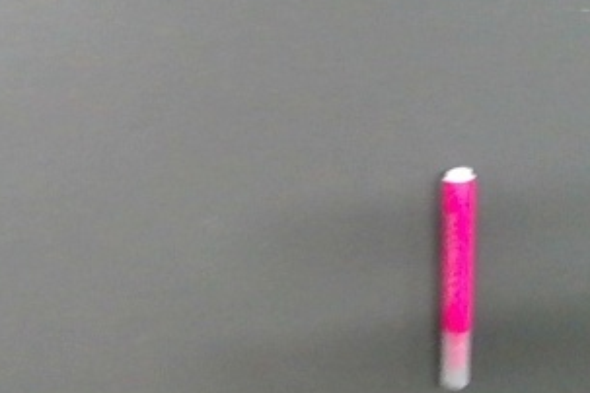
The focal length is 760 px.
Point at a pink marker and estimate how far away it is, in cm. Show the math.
Location: (460, 179)
Edges: (458, 168), (458, 388)
Size in the image = 388 − 168 = 220 px
Physical size ≈ 13.4 cm
Depth = focal length × physical size / size in the image = 760 × 13.4 / 220 = 46.3 cm
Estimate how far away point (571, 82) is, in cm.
41.6
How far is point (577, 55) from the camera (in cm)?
41.2
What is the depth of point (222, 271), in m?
0.443
